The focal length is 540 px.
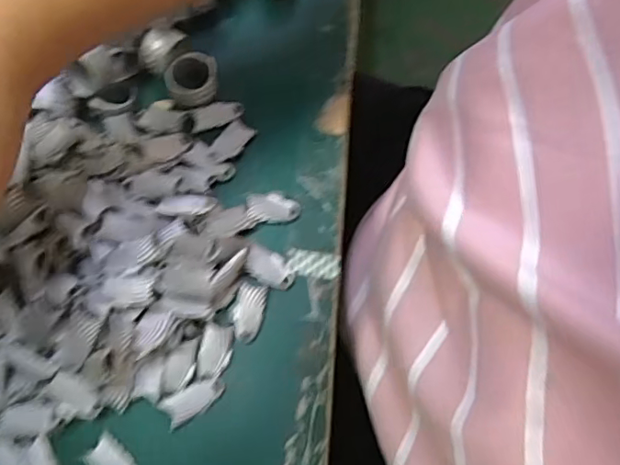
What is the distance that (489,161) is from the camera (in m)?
0.22

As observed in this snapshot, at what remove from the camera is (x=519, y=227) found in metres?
0.21

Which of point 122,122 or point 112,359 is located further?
point 122,122

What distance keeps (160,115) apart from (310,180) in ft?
0.32

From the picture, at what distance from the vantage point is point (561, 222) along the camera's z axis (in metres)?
0.20

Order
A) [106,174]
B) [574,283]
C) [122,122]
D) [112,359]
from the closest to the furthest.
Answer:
[574,283]
[112,359]
[106,174]
[122,122]

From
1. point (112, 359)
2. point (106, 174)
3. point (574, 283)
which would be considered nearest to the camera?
point (574, 283)

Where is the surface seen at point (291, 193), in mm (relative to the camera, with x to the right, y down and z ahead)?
(-11, -22, 306)

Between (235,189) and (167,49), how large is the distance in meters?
0.09

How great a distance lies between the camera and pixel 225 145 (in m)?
0.31

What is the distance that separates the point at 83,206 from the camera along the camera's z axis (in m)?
0.26

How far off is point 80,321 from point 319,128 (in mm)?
173

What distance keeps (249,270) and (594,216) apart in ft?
0.53

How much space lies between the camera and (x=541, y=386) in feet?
0.63

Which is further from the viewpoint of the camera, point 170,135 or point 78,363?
point 170,135

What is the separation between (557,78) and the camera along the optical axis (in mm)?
195

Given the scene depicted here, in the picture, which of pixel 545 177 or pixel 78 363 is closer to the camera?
pixel 545 177

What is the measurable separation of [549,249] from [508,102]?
0.188 ft

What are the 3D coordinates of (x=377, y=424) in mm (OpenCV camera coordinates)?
(35, 99, 281)

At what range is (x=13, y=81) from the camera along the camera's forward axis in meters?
0.19

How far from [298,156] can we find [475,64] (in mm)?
117

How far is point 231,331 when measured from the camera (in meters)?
0.28

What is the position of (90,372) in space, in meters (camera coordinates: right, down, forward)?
(-0.107, 0.068, 0.254)
